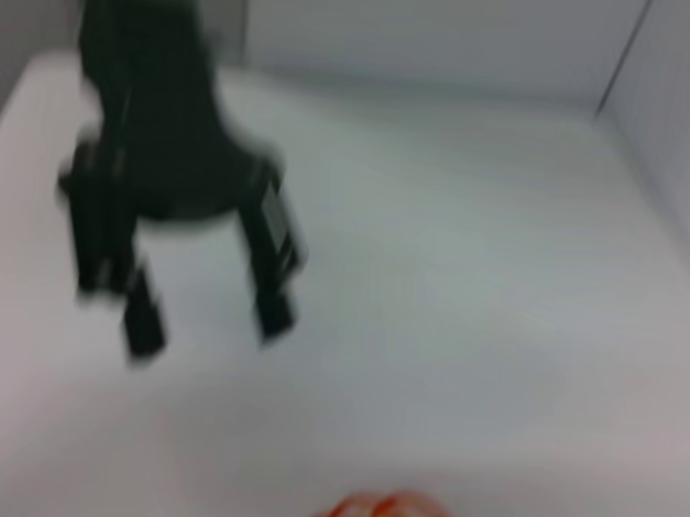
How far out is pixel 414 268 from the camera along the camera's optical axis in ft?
1.694

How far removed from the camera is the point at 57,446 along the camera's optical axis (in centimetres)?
36.7

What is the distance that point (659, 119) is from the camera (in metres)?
0.617

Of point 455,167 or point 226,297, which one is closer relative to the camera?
point 226,297

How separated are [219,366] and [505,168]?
0.360 meters

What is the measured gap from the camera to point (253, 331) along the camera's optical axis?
0.447 m

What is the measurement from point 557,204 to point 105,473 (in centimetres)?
44.0

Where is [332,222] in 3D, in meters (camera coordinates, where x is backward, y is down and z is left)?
(-0.546, -0.029, 0.010)

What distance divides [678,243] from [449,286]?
22.5 centimetres

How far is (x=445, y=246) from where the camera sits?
541 mm

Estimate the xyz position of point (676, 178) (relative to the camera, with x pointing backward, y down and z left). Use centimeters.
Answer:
(-59.3, -7.1, -29.3)

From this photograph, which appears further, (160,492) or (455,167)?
(455,167)

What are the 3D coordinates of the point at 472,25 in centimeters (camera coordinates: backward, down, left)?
(-67.9, -23.6, -13.0)

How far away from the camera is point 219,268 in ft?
1.603

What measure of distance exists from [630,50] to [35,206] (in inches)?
22.48

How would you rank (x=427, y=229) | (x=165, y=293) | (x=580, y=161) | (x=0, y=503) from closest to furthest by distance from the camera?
(x=0, y=503), (x=165, y=293), (x=427, y=229), (x=580, y=161)

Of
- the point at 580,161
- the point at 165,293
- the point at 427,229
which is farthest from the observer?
the point at 580,161

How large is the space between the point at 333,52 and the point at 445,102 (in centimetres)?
13.3

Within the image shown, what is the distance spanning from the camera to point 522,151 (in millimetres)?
674

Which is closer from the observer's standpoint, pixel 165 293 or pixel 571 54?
pixel 165 293

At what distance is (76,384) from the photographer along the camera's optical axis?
399mm

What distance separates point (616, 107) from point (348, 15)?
29.2 centimetres

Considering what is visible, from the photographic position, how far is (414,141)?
0.662 m
